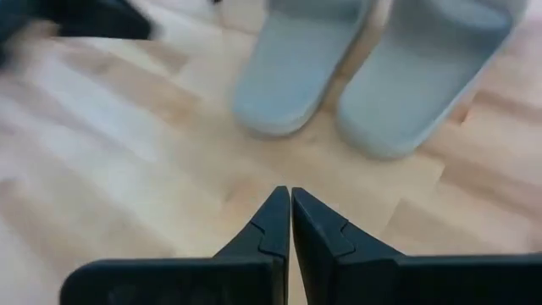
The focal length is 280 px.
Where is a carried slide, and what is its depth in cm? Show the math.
Pixel: (445, 36)
Edge pixels: (384, 33), (465, 90)
Size in the image = sqrt((465 - 384)^2 + (90 - 33)^2) = 99 px
Physical size ≈ 8.9 cm
Depth = focal length * physical size / size in the image = 280 * 8.9 / 99 = 25.2 cm
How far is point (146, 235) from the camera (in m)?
0.24
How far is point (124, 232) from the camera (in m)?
0.24
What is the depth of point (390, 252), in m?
0.06
